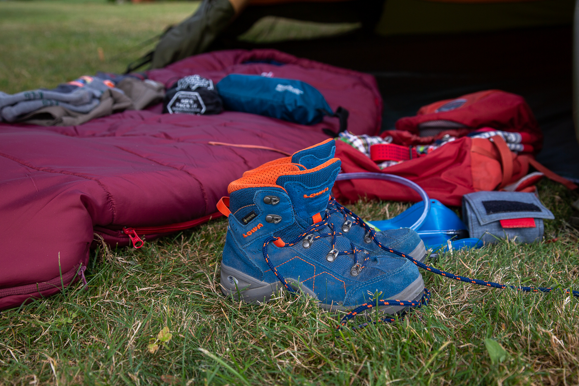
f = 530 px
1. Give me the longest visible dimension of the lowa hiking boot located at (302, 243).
10.1 inches
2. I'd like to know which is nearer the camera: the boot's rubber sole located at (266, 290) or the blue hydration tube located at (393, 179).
the boot's rubber sole
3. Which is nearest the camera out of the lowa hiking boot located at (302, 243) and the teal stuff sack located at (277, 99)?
the lowa hiking boot
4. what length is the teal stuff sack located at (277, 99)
9.6 inches
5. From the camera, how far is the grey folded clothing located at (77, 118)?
35.4 inches
